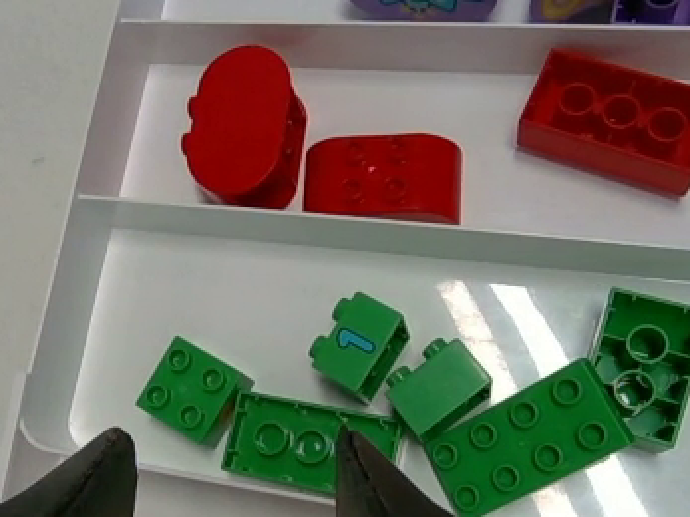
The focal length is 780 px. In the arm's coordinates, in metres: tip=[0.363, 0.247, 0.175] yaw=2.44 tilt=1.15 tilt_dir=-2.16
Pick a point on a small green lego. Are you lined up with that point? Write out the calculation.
Small green lego: at (432, 394)
Where the gripper would land if it went straight down: (344, 502)
Error right in the image ≈ 0.035 m
Error up in the image ≈ 0.033 m
Image right, in the arm's axes = (cos(yaw), sin(yaw)) = (cos(2.44), sin(2.44)) = (-0.764, 0.645)
Image up, in the arm's axes = (-sin(yaw), cos(yaw)) = (-0.645, -0.764)
Move = error right * image right + error up * image up = 0.035 * (-0.764, 0.645) + 0.033 * (-0.645, -0.764) = (-0.048, -0.003) m
Goal = tip + move = (0.363, 0.247) + (-0.048, -0.003) = (0.315, 0.244) m
Distance to move = sqrt((-0.048)^2 + (-0.003)^2) = 0.048 m
Lined up (within 0.02 m)? 0.048 >= 0.02, so no
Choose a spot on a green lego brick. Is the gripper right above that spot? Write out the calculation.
Green lego brick: at (559, 424)
Where the gripper would land if it went straight down: (344, 502)
Error right in the image ≈ 0.075 m
Error up in the image ≈ 0.023 m
Image right, in the arm's axes = (cos(yaw), sin(yaw)) = (cos(2.44), sin(2.44)) = (-0.764, 0.645)
Image up, in the arm's axes = (-sin(yaw), cos(yaw)) = (-0.645, -0.764)
Move = error right * image right + error up * image up = 0.075 * (-0.764, 0.645) + 0.023 * (-0.645, -0.764) = (-0.072, 0.031) m
Goal = tip + move = (0.363, 0.247) + (-0.072, 0.031) = (0.291, 0.278) m
Distance to move = sqrt((-0.072)^2 + 0.031^2) = 0.078 m
Lined up (within 0.02 m)? 0.078 >= 0.02, so no
